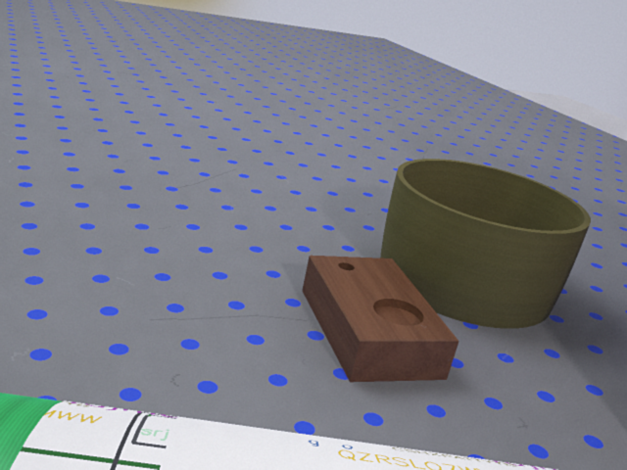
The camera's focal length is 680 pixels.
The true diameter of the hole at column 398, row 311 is 1.8 cm.
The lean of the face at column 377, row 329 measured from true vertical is 90°.
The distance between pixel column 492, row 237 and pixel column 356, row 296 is 5.9 cm.
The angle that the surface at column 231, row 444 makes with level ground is 16°.
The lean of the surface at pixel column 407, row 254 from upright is 4°.
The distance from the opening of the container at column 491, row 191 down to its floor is 3.8 cm.
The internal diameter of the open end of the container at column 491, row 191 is 7.9 cm.
